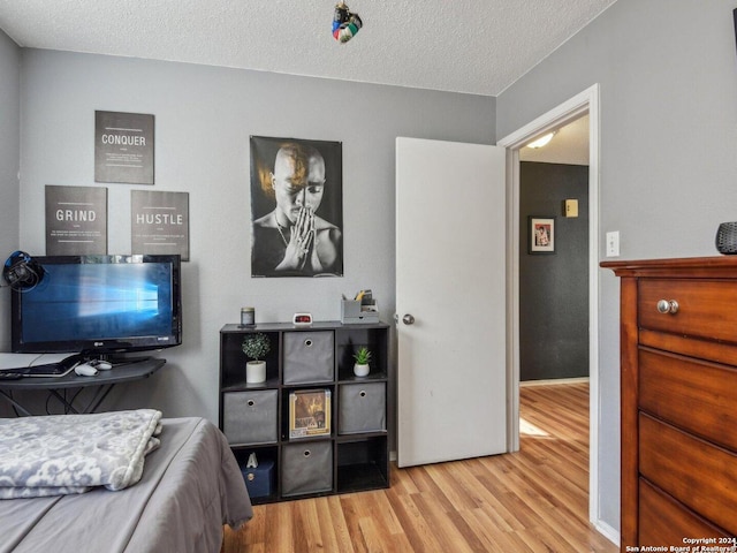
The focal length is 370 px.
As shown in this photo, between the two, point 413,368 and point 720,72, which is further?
point 413,368

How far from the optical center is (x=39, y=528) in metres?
0.89

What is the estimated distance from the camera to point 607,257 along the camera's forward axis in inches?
71.4

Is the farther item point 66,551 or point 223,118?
point 223,118

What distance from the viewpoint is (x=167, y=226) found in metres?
2.29

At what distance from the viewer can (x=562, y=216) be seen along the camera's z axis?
430cm

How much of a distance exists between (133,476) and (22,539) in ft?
0.79

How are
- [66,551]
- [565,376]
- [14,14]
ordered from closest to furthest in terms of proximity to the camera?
[66,551], [14,14], [565,376]

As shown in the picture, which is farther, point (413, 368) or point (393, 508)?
point (413, 368)

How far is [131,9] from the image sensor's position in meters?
1.83

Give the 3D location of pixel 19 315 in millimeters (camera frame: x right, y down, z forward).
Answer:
(-1852, 204, 1980)

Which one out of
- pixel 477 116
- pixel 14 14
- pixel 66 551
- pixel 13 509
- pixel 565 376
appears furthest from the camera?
pixel 565 376

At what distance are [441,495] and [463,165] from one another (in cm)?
204

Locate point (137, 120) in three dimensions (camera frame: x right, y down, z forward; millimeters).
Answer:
(-1390, -940, 2250)

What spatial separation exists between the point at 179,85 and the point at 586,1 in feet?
7.47

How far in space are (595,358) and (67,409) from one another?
2.84 metres

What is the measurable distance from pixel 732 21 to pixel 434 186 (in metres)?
1.46

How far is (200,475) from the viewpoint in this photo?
4.03 feet

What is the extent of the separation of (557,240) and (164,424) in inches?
166

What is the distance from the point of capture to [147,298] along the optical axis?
83.4 inches

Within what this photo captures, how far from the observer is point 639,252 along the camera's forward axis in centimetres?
166

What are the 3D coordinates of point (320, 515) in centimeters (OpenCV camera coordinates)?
(-25, 125, 196)

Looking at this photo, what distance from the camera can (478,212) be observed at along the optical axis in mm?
2543
